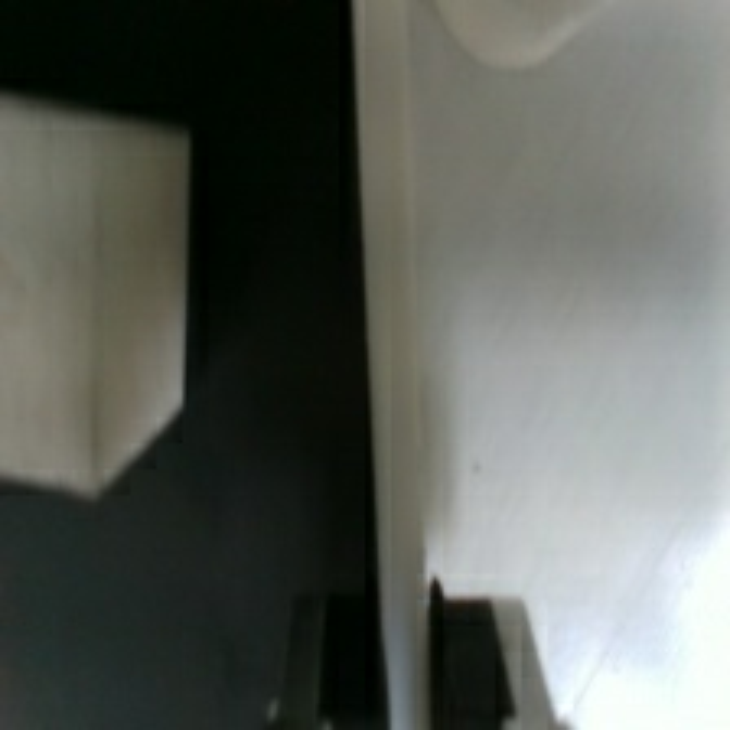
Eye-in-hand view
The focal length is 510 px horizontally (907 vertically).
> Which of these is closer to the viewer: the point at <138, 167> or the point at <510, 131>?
point at <138, 167>
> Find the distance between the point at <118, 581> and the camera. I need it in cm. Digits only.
10.7
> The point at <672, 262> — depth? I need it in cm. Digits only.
10.6
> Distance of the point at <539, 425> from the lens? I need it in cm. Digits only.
11.1
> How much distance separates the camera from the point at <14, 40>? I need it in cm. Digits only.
9.6
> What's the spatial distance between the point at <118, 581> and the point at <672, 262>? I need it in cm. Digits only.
12.0
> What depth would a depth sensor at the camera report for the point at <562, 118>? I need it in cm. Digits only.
10.4
